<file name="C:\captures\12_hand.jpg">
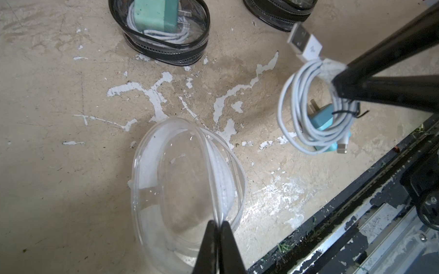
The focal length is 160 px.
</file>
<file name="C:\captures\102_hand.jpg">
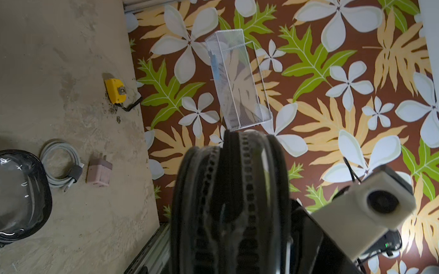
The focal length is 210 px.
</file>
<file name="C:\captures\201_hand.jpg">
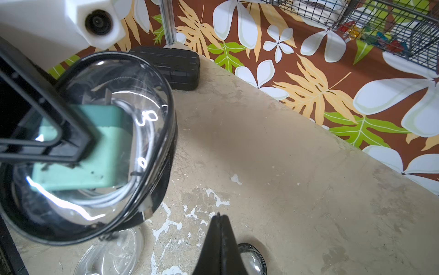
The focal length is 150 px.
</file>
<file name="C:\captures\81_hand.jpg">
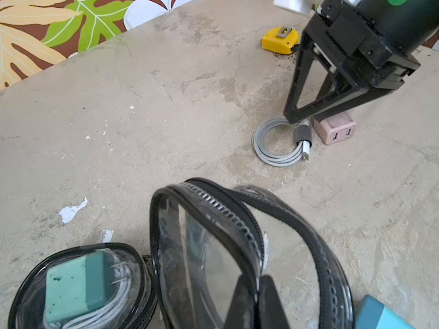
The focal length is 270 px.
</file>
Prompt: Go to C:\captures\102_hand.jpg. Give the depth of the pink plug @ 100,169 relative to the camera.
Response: 16.7 inches

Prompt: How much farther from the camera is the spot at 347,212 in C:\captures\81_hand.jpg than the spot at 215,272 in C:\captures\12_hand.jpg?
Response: 8.3 inches

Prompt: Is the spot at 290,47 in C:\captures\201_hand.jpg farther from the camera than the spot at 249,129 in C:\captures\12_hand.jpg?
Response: yes

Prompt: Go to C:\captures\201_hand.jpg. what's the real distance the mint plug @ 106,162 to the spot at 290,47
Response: 20.7 inches

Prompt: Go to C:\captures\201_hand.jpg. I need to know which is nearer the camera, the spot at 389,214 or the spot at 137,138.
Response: the spot at 137,138

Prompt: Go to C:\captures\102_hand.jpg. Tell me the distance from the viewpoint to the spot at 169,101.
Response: 29.7 inches

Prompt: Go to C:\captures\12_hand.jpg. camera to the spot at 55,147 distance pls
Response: 6.1 inches

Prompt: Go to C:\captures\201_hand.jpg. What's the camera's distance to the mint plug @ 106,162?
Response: 3.3 inches

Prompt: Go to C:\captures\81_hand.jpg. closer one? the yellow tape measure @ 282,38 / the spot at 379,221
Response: the spot at 379,221

